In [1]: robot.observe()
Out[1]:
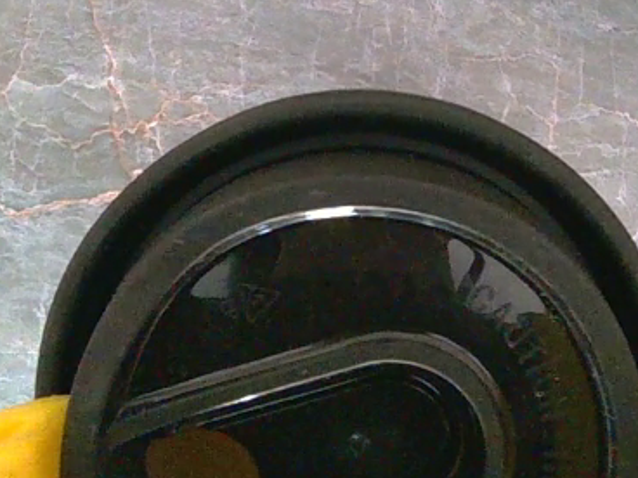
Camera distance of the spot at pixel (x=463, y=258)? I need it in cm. 8.0 cm
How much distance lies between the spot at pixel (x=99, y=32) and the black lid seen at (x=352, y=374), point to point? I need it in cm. 15.3 cm
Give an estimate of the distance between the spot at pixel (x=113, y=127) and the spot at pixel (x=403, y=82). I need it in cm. 8.6 cm
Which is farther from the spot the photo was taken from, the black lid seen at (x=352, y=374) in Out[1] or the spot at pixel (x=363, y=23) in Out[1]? the spot at pixel (x=363, y=23) in Out[1]
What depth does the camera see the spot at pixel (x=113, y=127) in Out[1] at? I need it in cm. 20.1 cm
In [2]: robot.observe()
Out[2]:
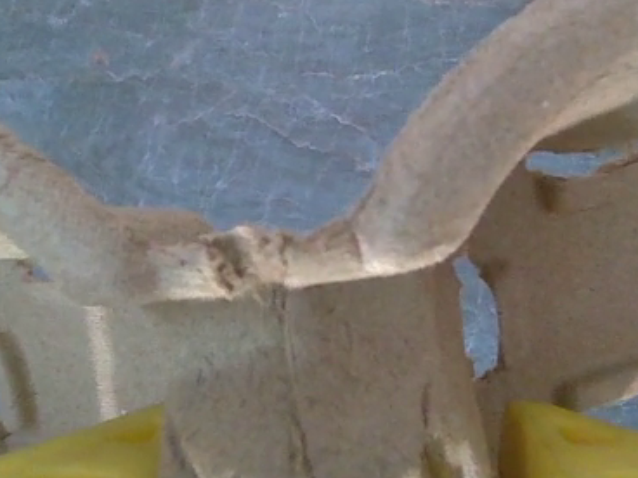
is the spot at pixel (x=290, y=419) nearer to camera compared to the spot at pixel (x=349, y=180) yes
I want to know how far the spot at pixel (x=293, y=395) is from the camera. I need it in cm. 6.4 cm
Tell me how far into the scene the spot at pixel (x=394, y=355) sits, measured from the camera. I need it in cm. 6.5 cm
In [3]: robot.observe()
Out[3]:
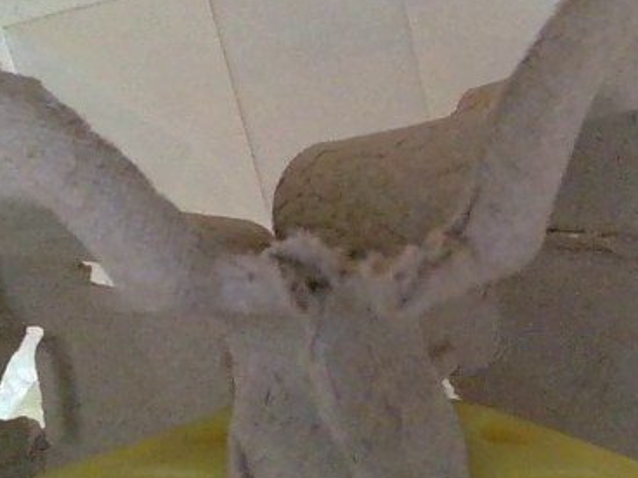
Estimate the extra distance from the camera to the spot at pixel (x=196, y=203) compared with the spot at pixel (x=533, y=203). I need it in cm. 18.9 cm
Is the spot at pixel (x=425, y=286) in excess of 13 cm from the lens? no
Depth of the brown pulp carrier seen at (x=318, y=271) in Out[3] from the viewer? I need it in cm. 6.1 cm
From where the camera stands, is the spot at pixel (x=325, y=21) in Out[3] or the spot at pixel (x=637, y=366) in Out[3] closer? the spot at pixel (x=637, y=366) in Out[3]
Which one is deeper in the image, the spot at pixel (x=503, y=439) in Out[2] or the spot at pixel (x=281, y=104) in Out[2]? the spot at pixel (x=281, y=104) in Out[2]
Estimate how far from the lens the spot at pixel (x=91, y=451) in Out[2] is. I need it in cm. 7.8 cm
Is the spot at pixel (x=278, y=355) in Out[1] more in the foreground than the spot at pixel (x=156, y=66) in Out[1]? yes
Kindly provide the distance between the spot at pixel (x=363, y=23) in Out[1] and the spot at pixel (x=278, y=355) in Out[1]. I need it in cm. 13.4 cm
